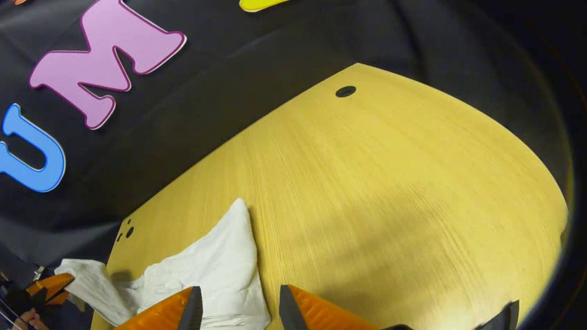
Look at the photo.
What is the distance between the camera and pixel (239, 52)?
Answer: 51.6 centimetres.
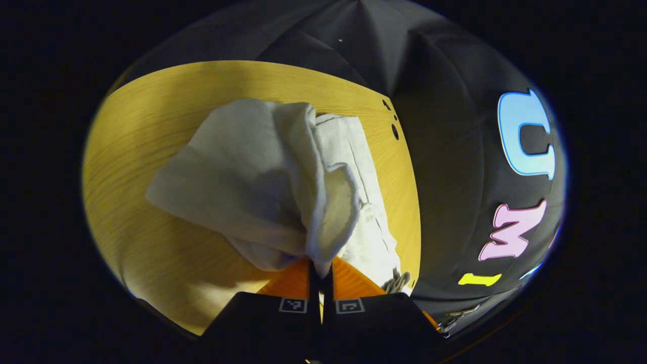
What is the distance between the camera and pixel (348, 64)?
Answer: 36.3 centimetres.
